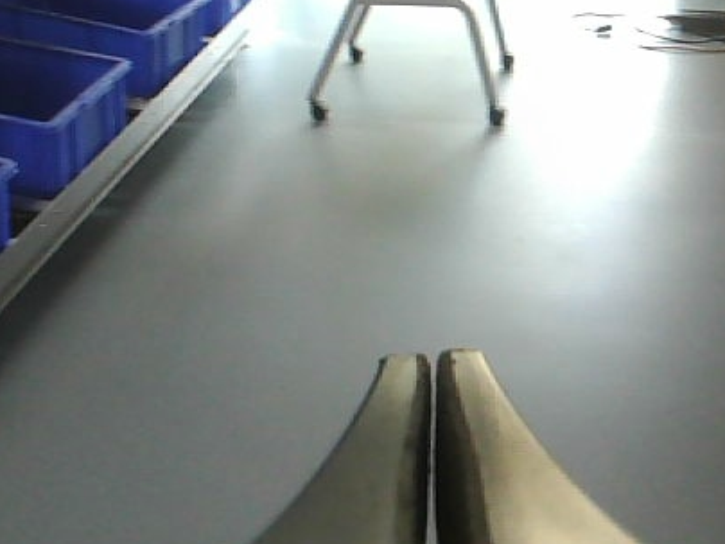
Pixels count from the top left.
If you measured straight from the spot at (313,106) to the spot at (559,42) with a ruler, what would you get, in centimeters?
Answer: 95.6
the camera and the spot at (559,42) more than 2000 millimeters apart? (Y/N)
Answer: Y
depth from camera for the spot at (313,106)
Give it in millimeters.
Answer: 2555
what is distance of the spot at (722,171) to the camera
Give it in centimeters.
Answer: 212.6
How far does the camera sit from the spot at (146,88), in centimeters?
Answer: 212.5
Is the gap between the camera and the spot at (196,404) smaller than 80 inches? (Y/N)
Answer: Y
